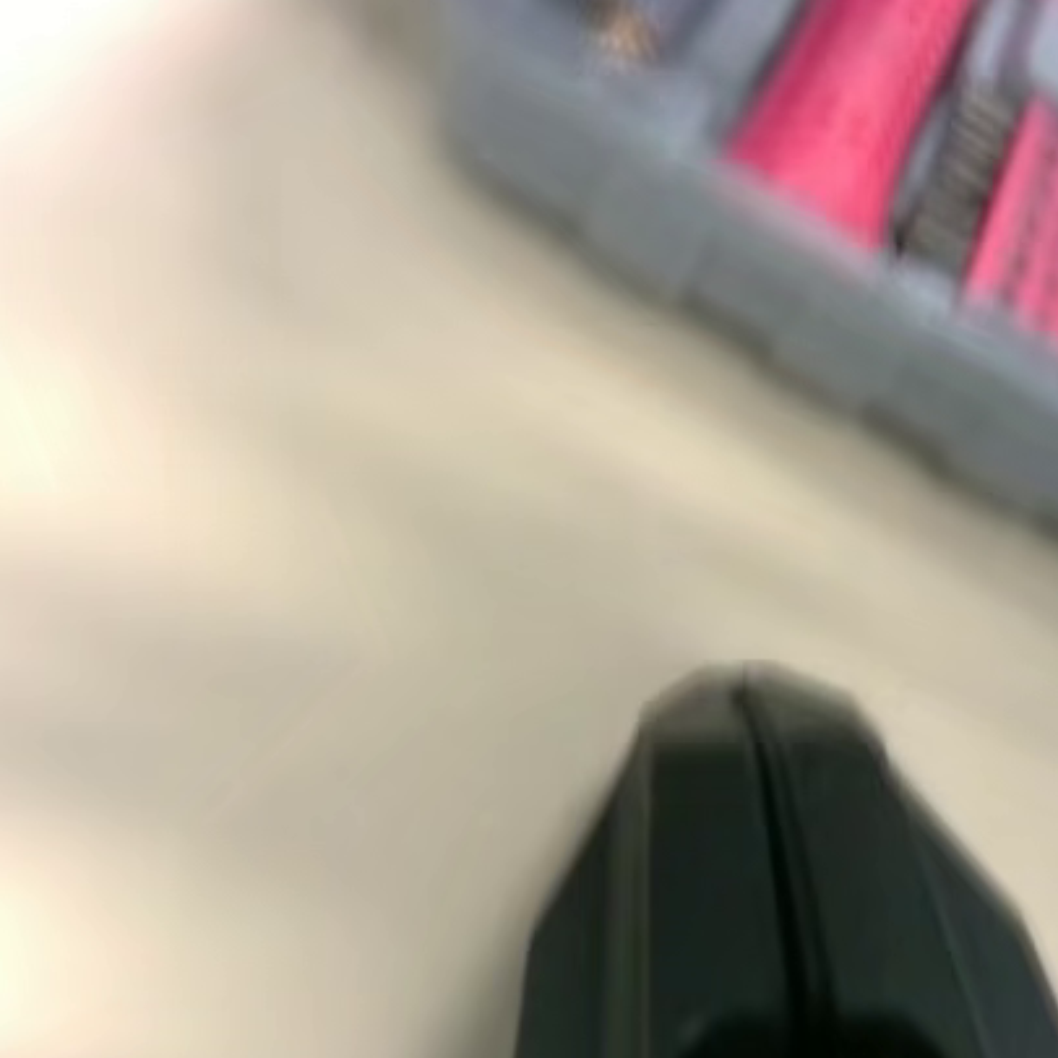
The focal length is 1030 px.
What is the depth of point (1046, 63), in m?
0.139
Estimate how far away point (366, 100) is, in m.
0.111
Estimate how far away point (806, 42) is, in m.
0.125
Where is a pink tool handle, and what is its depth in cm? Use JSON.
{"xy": [829, 123], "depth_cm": 11.9}
